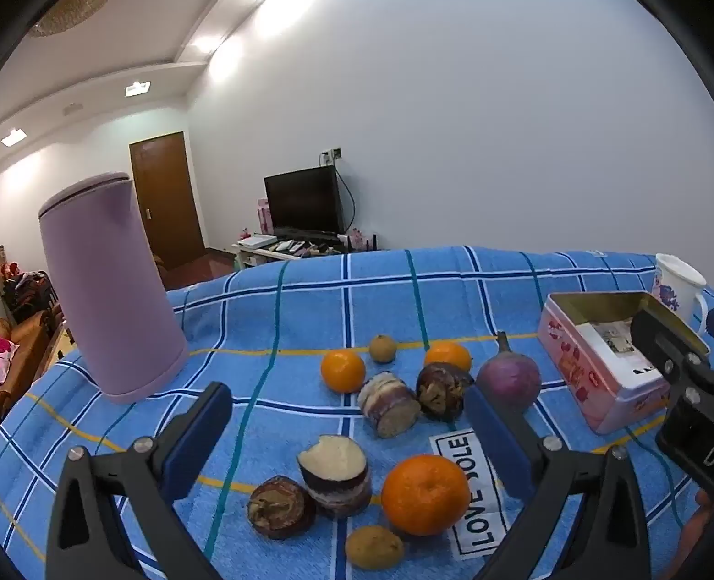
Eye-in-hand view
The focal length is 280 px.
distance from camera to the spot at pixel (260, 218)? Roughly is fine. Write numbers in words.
Ninety-two inches.

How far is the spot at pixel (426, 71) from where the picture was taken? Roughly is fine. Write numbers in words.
Forty-three inches.

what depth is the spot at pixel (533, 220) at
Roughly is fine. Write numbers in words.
Forty-two inches.

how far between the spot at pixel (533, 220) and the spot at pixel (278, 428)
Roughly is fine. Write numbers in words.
Fifty-two inches.

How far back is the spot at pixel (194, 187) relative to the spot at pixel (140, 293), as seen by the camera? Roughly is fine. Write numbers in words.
One hundred thirty inches.

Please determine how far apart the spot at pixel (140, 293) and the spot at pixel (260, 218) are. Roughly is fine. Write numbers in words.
Ninety-one inches.

